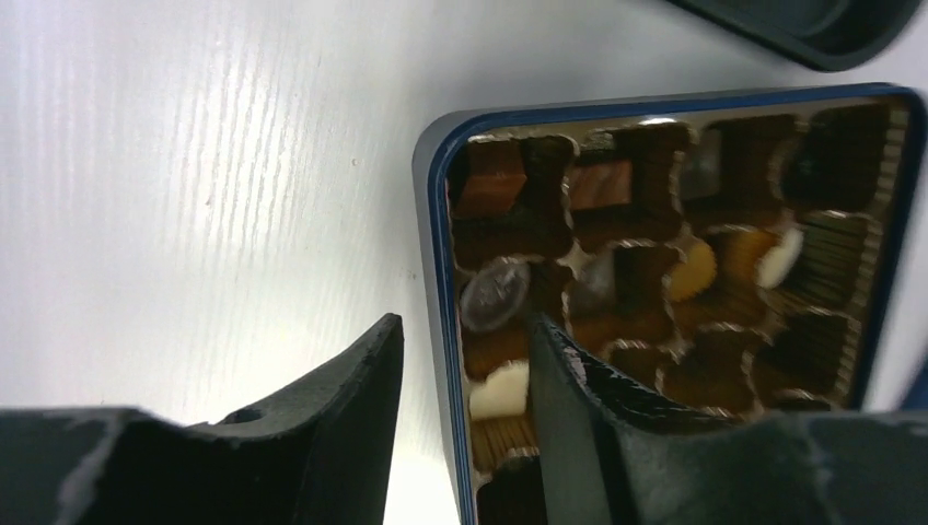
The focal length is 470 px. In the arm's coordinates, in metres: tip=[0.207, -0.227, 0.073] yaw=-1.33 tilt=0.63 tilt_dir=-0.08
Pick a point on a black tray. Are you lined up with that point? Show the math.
Black tray: at (830, 33)
Spot straight below the gripper: (465, 322)
Offset right in the image ≈ 0.178 m
Offset up in the image ≈ 0.098 m
Image right, in the arm's axes = (cos(yaw), sin(yaw)) = (cos(-1.33), sin(-1.33)) = (0.238, -0.971)
Image up, in the arm's axes = (-sin(yaw), cos(yaw)) = (0.971, 0.238)
Move = offset right × image right + offset up × image up = 0.178 × (0.238, -0.971) + 0.098 × (0.971, 0.238) = (0.138, -0.150) m
Goal = tip + move = (0.207, -0.227) + (0.138, -0.150) = (0.345, -0.377) m
Distance to move = √(0.138² + (-0.150)²) = 0.204 m
Lined up (within 0.02 m)? 0.204 ≥ 0.02, so no
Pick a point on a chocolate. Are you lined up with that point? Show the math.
Chocolate: at (494, 183)
Spot straight below the gripper: (465, 322)
Offset right in the image ≈ 0.015 m
Offset up in the image ≈ 0.041 m
Image right, in the arm's axes = (cos(yaw), sin(yaw)) = (cos(-1.33), sin(-1.33)) = (0.238, -0.971)
Image up, in the arm's axes = (-sin(yaw), cos(yaw)) = (0.971, 0.238)
Move = offset right × image right + offset up × image up = 0.015 × (0.238, -0.971) + 0.041 × (0.971, 0.238) = (0.043, -0.005) m
Goal = tip + move = (0.207, -0.227) + (0.043, -0.005) = (0.250, -0.232) m
Distance to move = √(0.043² + (-0.005)²) = 0.043 m
Lined up (within 0.02 m)? 0.043 ≥ 0.02, so no
